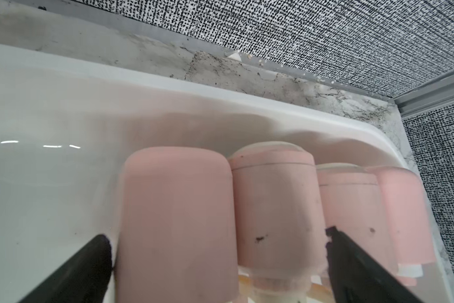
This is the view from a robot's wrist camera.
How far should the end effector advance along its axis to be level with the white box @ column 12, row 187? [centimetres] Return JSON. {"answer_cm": 3.7}
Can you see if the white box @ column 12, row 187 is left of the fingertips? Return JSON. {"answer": true}
